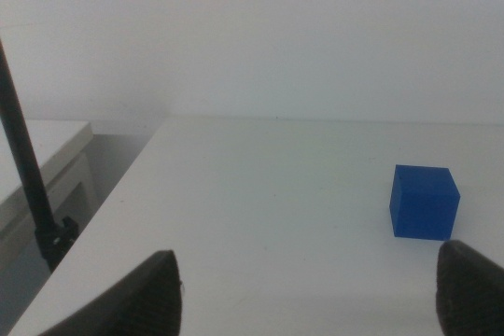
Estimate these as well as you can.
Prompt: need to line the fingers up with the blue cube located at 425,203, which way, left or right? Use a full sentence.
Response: The blue cube located at 425,203 is positioned to the gripper's right.

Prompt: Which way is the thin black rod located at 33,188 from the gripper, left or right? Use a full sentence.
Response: To reach the thin black rod located at 33,188, the hand has to go left.

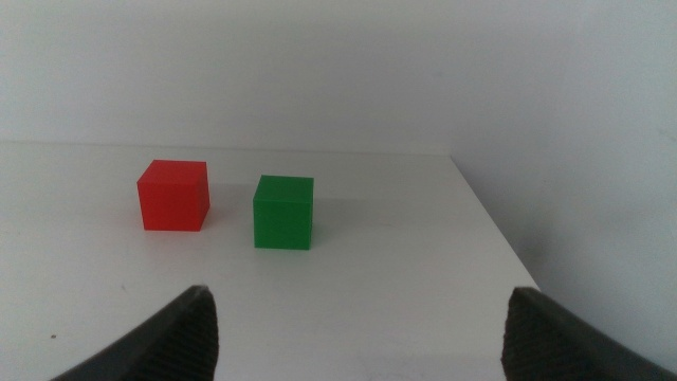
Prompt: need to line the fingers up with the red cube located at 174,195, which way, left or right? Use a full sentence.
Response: The red cube located at 174,195 is positioned to the gripper's left.

